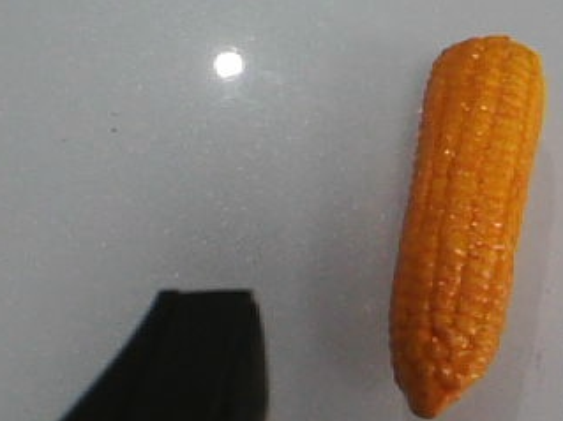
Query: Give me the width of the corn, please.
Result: ~38 mm
